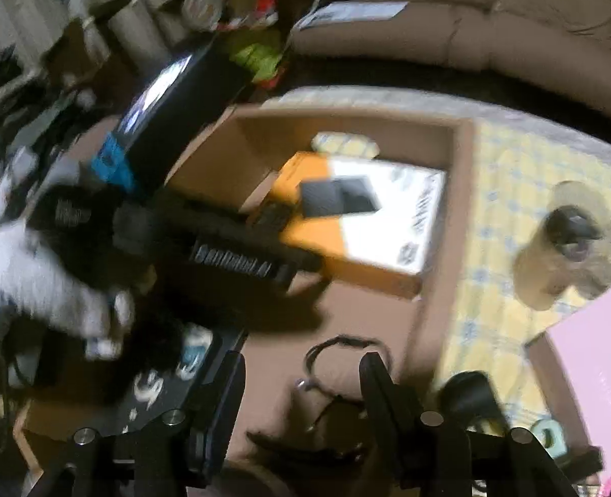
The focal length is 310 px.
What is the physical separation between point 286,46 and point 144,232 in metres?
1.064

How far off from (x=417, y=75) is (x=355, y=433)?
2.937 feet

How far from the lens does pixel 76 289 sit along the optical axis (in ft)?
0.401

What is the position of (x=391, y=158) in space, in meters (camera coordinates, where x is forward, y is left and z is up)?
(0.256, -0.074, 0.079)

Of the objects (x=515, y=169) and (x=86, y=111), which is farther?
(x=86, y=111)

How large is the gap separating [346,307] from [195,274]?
0.477ft

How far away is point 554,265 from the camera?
0.153 m

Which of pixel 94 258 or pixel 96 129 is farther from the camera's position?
pixel 96 129

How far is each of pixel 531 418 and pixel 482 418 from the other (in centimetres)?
5.0

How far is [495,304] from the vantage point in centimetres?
20.0

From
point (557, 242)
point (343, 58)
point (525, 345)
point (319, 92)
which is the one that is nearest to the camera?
point (557, 242)

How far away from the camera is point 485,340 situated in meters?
0.187

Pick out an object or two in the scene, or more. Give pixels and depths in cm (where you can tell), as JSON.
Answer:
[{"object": "clear jar", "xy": [564, 243]}, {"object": "yellow checked cloth", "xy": [507, 183], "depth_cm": 26.3}, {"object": "black cable", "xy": [345, 340]}]

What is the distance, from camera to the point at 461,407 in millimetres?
146

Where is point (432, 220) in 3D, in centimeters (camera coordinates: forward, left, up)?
(20.6, -8.9, 2.1)

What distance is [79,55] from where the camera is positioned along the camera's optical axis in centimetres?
67.9

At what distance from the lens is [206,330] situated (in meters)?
0.219

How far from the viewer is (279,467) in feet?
0.546
